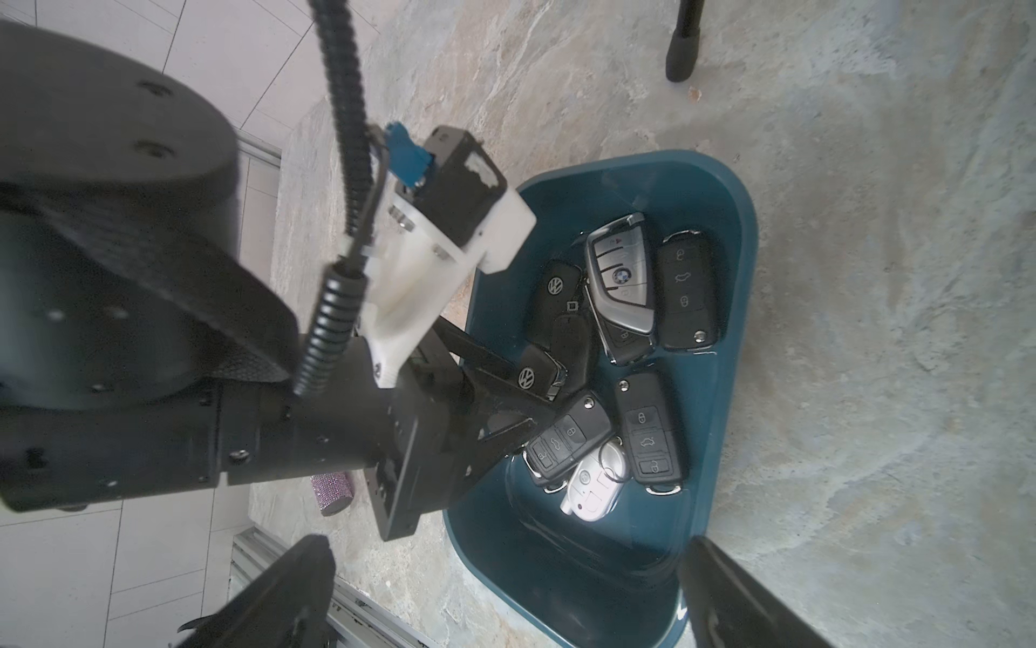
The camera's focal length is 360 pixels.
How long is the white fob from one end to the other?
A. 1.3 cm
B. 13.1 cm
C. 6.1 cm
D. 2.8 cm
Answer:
C
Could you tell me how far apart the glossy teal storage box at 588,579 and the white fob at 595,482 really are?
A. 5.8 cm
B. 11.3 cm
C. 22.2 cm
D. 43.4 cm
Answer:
A
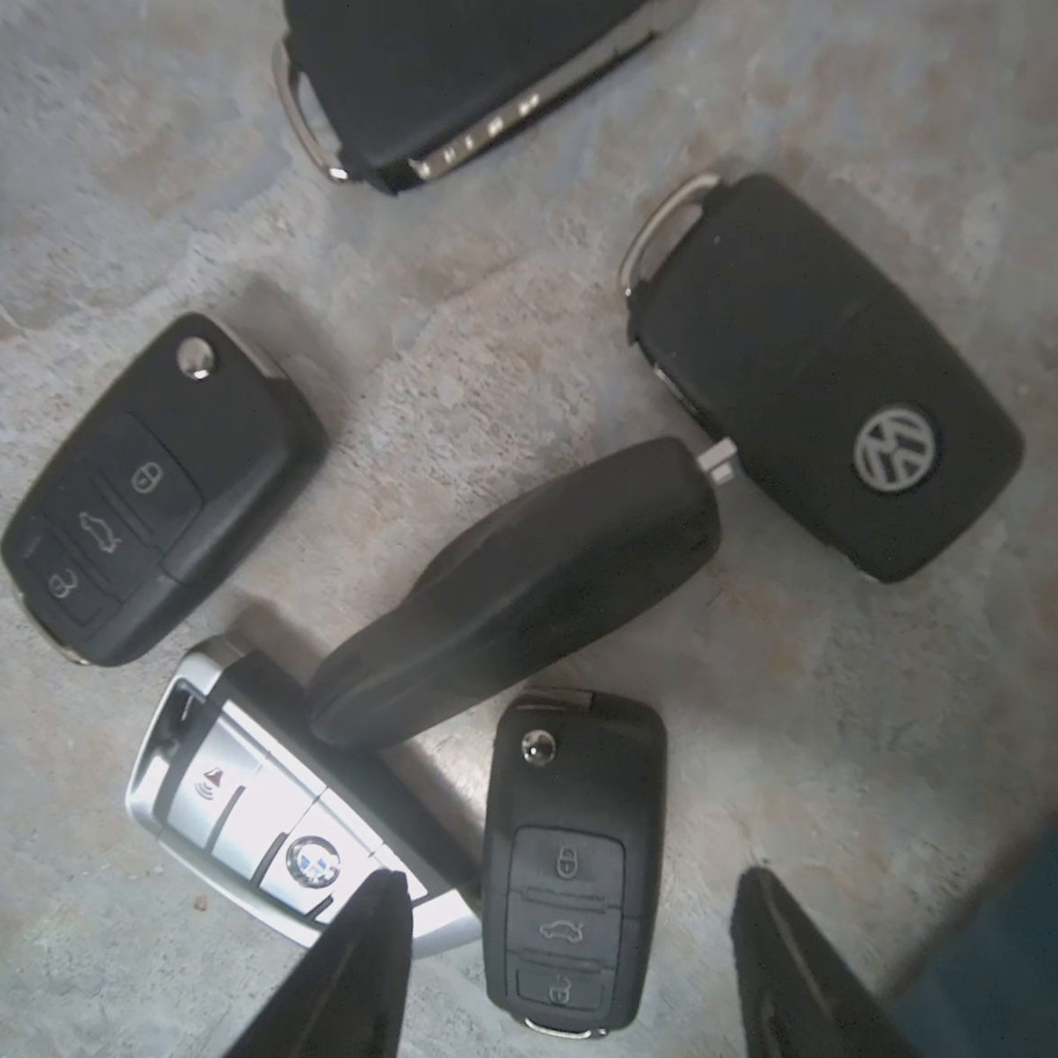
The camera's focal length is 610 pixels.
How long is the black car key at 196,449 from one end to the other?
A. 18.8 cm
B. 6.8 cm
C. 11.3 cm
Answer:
B
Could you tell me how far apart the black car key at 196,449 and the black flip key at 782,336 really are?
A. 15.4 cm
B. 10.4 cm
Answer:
B
